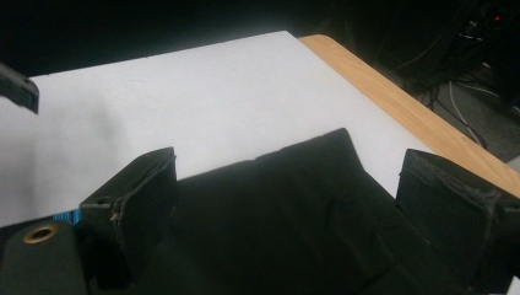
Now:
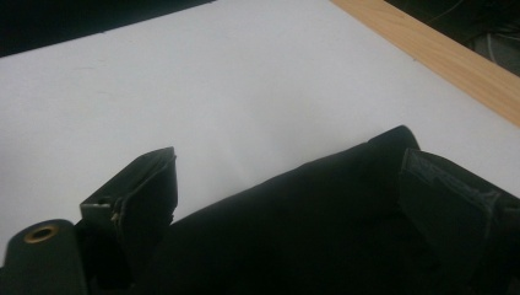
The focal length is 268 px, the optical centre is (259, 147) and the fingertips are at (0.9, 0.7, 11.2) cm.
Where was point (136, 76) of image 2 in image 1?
[173, 89]
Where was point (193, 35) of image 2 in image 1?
[211, 64]
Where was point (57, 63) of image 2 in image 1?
[116, 75]
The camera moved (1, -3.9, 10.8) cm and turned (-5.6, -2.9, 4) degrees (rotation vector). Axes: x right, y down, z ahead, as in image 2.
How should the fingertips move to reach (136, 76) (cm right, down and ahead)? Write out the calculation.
Match in image 1: (173, 89)
Lens distortion: small
With the camera's turn undone = (173, 89) rotated by (5.6, 2.9, -4) degrees = (181, 68)
Disparity in x = 181 - 136 = 45 px
Pixels from centre = 181 - 259 = -78 px
Depth = (focal length * move right - pixels from centre * move ahead) / disparity = (268 * 1 - (-78) * 10.8) / 45 = (268 - (-842.4)) / 45 = 1110.4 / 45 = 24.7 cm
Right of the camera = (x - centre x) * depth / focal length = (136 - 259) * 24.7 / 268 = -11.3 cm
Down from the camera = (y - centre y) * depth / focal length = (76 - 147) * 24.7 / 268 = -6.5 cm
Offset = (right, down, depth) - fingertips = (-11.3, -6.5, 24.7) - (0.9, 0.7, 11.2) = (-12.2, -7.2, 13.5) cm
Between the fingers? no
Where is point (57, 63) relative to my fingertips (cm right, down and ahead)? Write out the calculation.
Match in image 1: (116, 75)
Lens distortion: small
With the camera's turn undone = (116, 75) rotated by (5.6, 2.9, -4) degrees = (124, 58)
Disparity in x = 124 - 57 = 67 px
Pixels from centre = 124 - 259 = -135 px
Depth = (focal length * move right - pixels from centre * move ahead) / disparity = (268 * 1 - (-135) * 10.8) / 67 = (268 - (-1458)) / 67 = 1726 / 67 = 25.8 cm
Right of the camera ~ -19.8 cm
Down from the camera ~ -8.2 cm
Offset = (right, down, depth) - fingertips = (-19.8, -8.2, 25.8) - (0.9, 0.7, 11.2) = (-20.7, -8.9, 14.6) cm
Between the fingers? no
